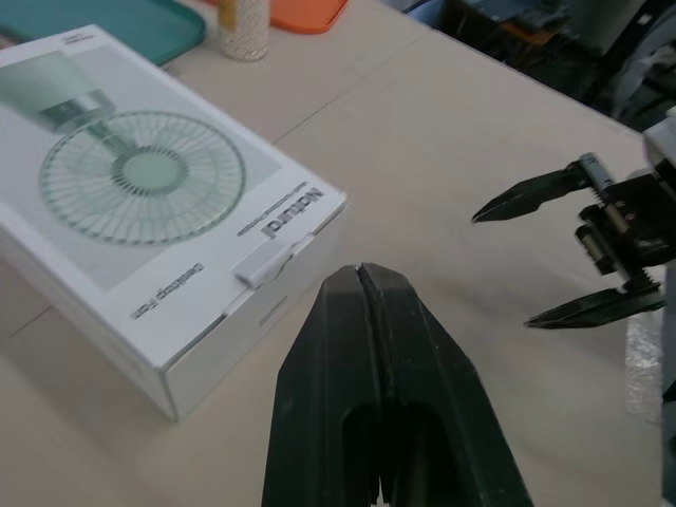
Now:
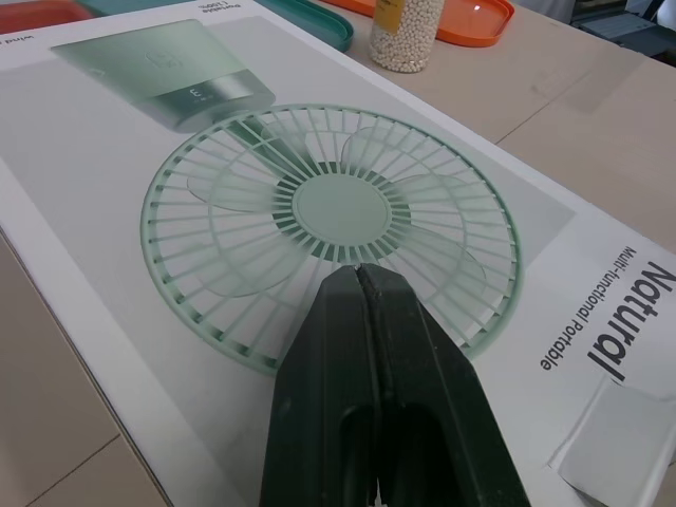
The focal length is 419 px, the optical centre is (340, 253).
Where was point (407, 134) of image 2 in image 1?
[196, 127]
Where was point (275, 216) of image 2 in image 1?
[113, 177]
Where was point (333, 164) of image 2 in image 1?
[148, 147]
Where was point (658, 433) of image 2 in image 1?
[275, 255]
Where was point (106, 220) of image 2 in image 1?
[20, 184]
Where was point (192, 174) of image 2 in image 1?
[66, 158]
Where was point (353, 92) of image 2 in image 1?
[166, 100]
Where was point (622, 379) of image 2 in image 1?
[275, 239]
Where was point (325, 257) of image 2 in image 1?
[138, 195]
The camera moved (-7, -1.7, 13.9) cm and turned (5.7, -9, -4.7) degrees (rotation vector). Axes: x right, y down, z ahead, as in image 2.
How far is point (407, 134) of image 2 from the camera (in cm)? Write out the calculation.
Match in image 1: (196, 127)
Lens distortion: small
Corrected for the turn = (196, 127) rotated by (-5.7, 9, 4.7) degrees = (277, 167)
Parallax in x = 277 − 407 = -130 px
Pixels from centre = 277 − 340 = -63 px
Depth = (focal length × move right − pixels from centre × move ahead) / parallax = (419 × (-7) − (-63) × 13.9) / (-130) = (-2933 − (-875.7)) / (-130) = -2057.3 / (-130) = 15.8 cm
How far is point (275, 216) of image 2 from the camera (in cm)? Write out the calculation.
Match in image 1: (113, 177)
Lens distortion: small
Corrected for the turn = (113, 177) rotated by (-5.7, 9, 4.7) degrees = (199, 209)
Parallax in x = 199 − 275 = -76 px
Pixels from centre = 199 − 340 = -141 px
Depth = (focal length × move right − pixels from centre × move ahead) / parallax = (419 × (-7) − (-141) × 13.9) / (-76) = (-2933 − (-1959.9)) / (-76) = -973.1 / (-76) = 12.8 cm
